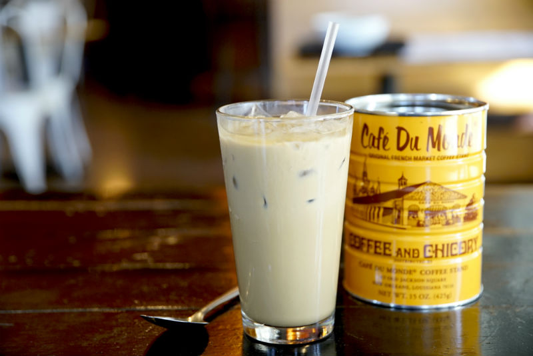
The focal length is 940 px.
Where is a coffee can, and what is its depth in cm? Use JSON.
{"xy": [415, 199], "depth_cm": 62.3}
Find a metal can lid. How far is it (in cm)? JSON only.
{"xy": [416, 104], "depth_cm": 68.8}
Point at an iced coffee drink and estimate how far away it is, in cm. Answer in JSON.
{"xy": [286, 213], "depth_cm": 58.3}
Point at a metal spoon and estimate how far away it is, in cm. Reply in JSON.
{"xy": [194, 316], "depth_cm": 62.8}
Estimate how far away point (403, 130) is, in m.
0.614
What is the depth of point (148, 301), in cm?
66.8
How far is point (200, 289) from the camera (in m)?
0.688
